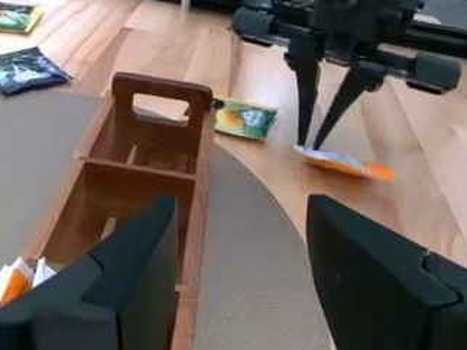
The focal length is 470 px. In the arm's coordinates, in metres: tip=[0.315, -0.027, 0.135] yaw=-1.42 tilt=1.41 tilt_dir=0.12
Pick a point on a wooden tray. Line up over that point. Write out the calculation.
Wooden tray: at (138, 169)
Going straight down, the gripper lands: below the picture
Error right in the picture ≈ -0.032 m
Error up in the picture ≈ 0.134 m
Picture right, in the arm's axes = (cos(yaw), sin(yaw)) = (cos(-1.42), sin(-1.42)) = (0.150, -0.989)
Picture up, in the arm's axes = (-sin(yaw), cos(yaw)) = (0.989, 0.150)
Move = error right · picture right + error up · picture up = -0.032 · (0.150, -0.989) + 0.134 · (0.989, 0.150) = (0.128, 0.052) m
Target = tip + move = (0.315, -0.027) + (0.128, 0.052) = (0.443, 0.025) m
Length of the move = √(0.128² + 0.052²) = 0.138 m
Lined up already (within 0.02 m)? 0.138 ≥ 0.02, so no
